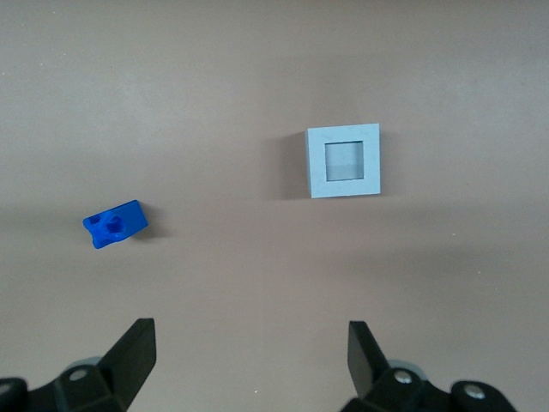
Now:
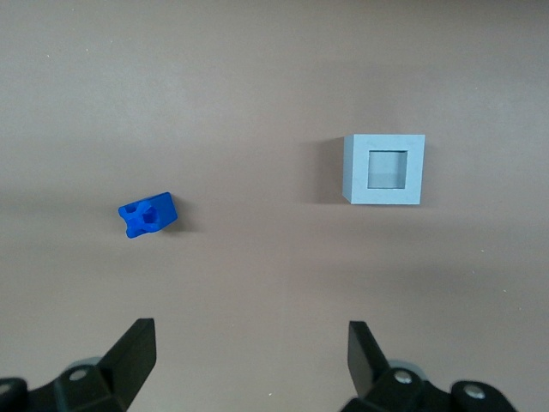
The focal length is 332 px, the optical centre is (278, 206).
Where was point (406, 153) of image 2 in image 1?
[362, 143]
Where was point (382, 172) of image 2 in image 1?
[340, 163]
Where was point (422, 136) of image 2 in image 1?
[376, 125]
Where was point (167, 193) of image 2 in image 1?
[135, 201]
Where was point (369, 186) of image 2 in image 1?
[328, 179]
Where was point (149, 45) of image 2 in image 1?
[103, 55]
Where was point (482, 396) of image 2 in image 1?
on the gripper
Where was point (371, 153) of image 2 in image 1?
[326, 146]
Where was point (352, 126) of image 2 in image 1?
[312, 120]
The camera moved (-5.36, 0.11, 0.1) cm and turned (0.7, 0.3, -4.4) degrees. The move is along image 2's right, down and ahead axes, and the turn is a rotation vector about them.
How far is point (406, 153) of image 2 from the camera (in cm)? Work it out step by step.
In image 1: (362, 143)
Lens distortion: small
Corrected for the turn = (362, 143) rotated by (-0.7, -0.3, 4.4) degrees = (364, 154)
Disparity in x = 364 − 406 = -42 px
Pixels from centre = 364 − 278 = 86 px
Depth = (focal length × move right − pixels from centre × move ahead) ÷ disparity = (332 × (-5.36) − 86 × 0.1) ÷ (-42) = (-1779.52 − 8.6) ÷ (-42) = -1788.12 ÷ (-42) = 42.6 cm
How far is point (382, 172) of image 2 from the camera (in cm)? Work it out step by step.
In image 1: (340, 163)
Lens distortion: small
Corrected for the turn = (340, 163) rotated by (-0.7, -0.3, 4.4) degrees = (341, 172)
Disparity in x = 341 − 382 = -41 px
Pixels from centre = 341 − 278 = 63 px
Depth = (focal length × move right − pixels from centre × move ahead) ÷ disparity = (332 × (-5.36) − 63 × 0.1) ÷ (-41) = (-1779.52 − 6.3) ÷ (-41) = -1785.82 ÷ (-41) = 43.6 cm
